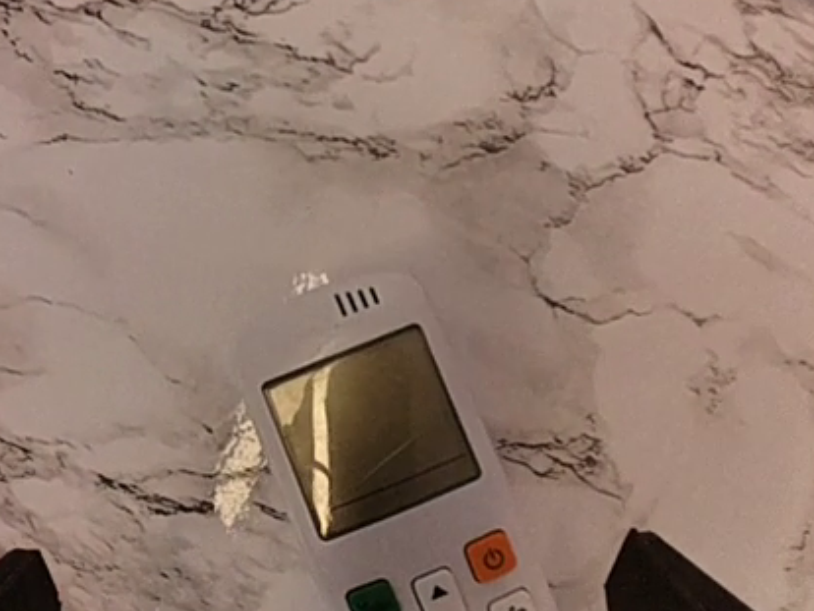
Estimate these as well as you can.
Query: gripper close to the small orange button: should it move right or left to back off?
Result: Left.
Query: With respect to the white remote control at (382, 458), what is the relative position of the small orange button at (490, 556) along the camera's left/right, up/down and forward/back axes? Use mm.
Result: Right: 22 millimetres, down: 20 millimetres, back: 8 millimetres.
